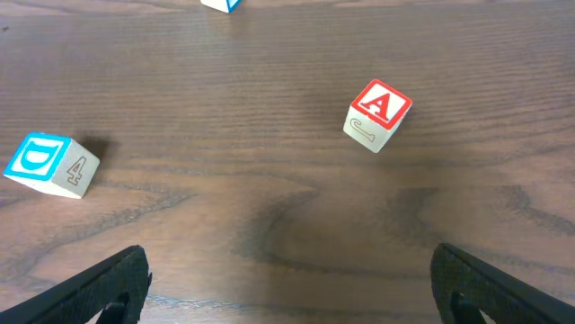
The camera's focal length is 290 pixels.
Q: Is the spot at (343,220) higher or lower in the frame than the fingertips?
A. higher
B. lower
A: A
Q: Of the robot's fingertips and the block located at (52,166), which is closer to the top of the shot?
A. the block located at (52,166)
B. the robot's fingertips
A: A
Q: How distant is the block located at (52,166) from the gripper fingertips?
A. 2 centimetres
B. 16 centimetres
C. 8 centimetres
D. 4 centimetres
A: B
